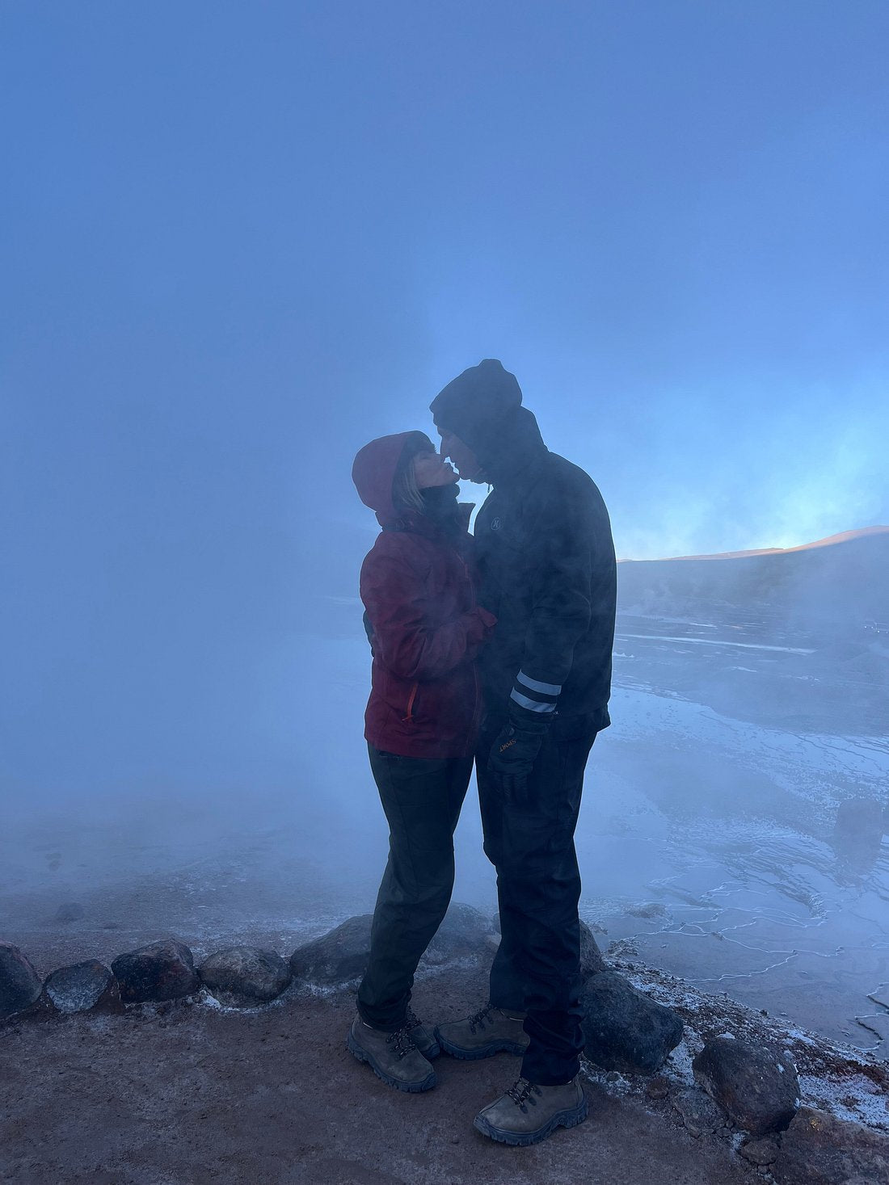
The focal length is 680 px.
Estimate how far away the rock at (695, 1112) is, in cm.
174.4
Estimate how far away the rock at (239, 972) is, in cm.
226.2
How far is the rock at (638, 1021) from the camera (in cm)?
194.4
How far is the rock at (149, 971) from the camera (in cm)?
220.3
